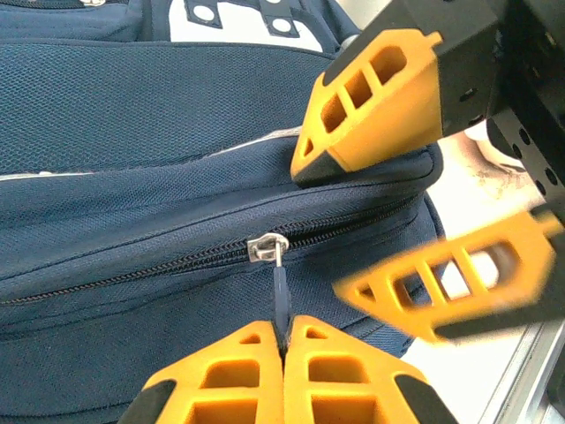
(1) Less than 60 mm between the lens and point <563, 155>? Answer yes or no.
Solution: no
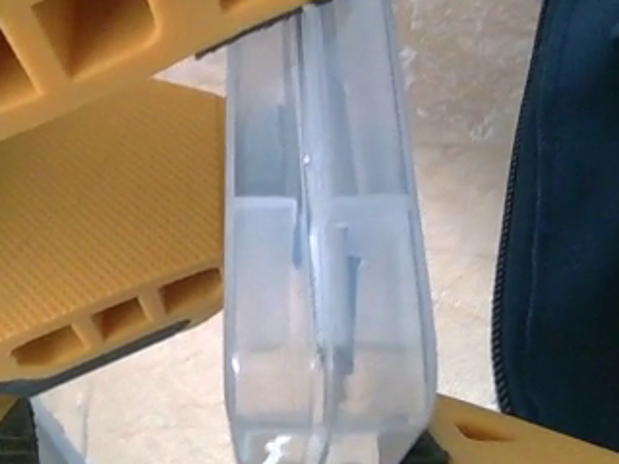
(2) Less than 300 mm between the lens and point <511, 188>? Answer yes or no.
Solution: yes
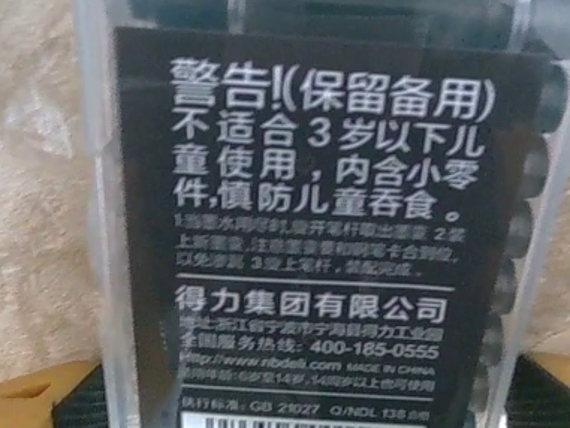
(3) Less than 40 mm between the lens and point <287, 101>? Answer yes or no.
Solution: no
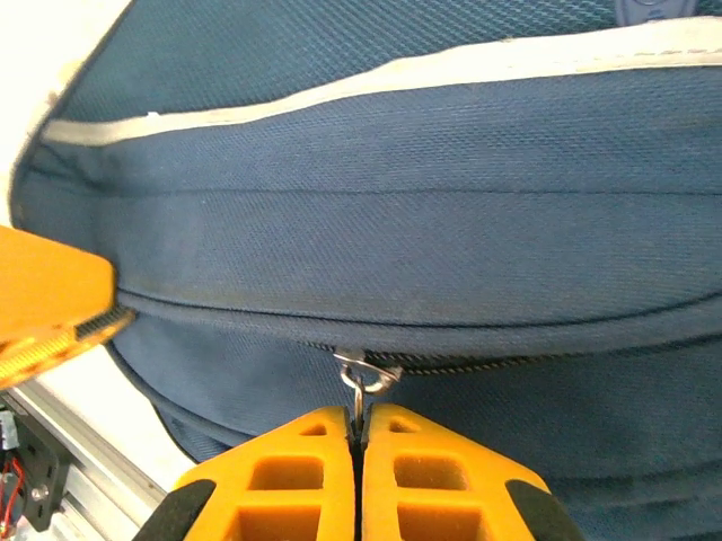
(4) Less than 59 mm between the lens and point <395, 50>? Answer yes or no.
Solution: no
